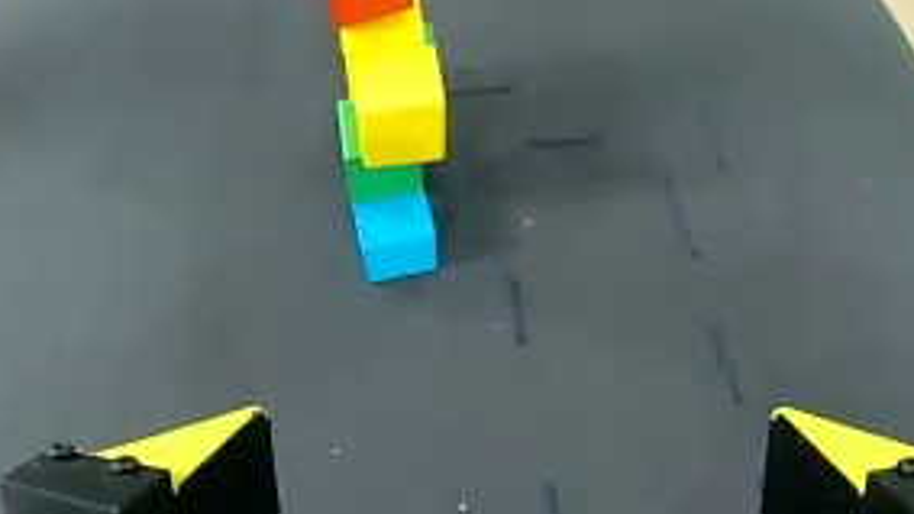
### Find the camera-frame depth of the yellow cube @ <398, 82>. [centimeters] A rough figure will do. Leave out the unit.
23

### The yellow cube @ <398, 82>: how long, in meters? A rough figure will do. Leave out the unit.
0.04

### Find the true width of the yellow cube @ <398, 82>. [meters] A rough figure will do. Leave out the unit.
0.03

